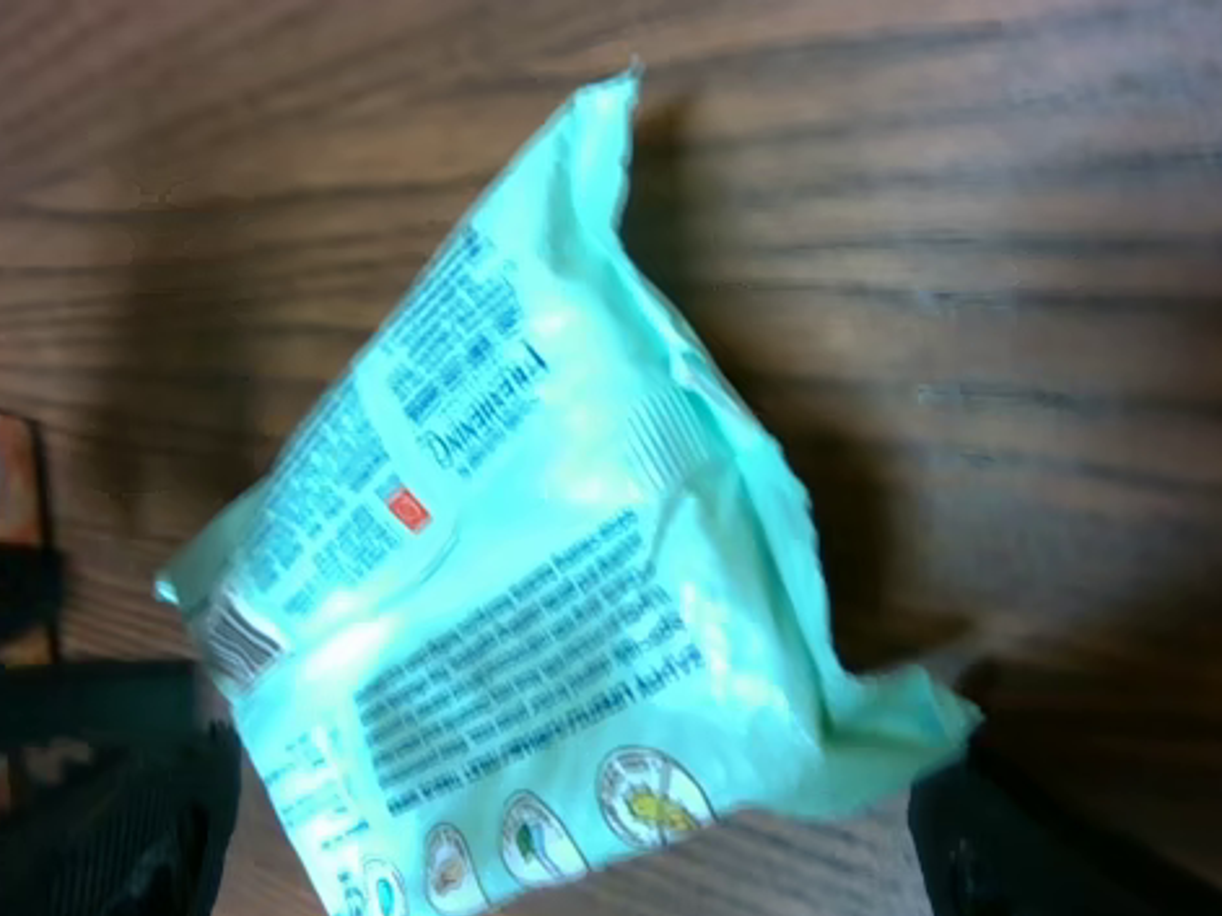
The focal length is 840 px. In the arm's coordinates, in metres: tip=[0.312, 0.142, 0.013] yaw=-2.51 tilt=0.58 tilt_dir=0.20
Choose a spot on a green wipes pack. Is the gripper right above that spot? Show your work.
Green wipes pack: at (502, 600)
Going straight down, the gripper lands at: (576, 772)
Gap right in the image ~ -0.011 m
Gap up in the image ~ 0.018 m
Image right, in the arm's axes = (cos(yaw), sin(yaw)) = (cos(-2.51), sin(-2.51)) = (-0.807, -0.590)
Image up, in the arm's axes = (-sin(yaw), cos(yaw)) = (0.590, -0.807)
Move = gap right * image right + gap up * image up = -0.011 * (-0.807, -0.590) + 0.018 * (0.590, -0.807) = (0.019, -0.008) m
Target = tip + move = (0.312, 0.142) + (0.019, -0.008) = (0.331, 0.134) m
Distance to move = sqrt(0.019**2 + (-0.008)**2) = 0.021 m
Lined up (within 0.02 m)? 0.021 >= 0.02, so no
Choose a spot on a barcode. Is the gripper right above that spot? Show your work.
Barcode: at (242, 650)
Going straight down, the gripper lands at: (576, 772)
Gap right in the image ~ -0.059 m
Gap up in the image ~ 0.001 m
Image right, in the arm's axes = (cos(yaw), sin(yaw)) = (cos(-2.51), sin(-2.51)) = (-0.807, -0.590)
Image up, in the arm's axes = (-sin(yaw), cos(yaw)) = (0.590, -0.807)
Move = gap right * image right + gap up * image up = -0.059 * (-0.807, -0.590) + 0.001 * (0.590, -0.807) = (0.048, 0.034) m
Target = tip + move = (0.312, 0.142) + (0.048, 0.034) = (0.360, 0.176) m
Distance to move = sqrt(0.048**2 + 0.034**2) = 0.059 m
Lined up (within 0.02 m)? 0.059 >= 0.02, so no
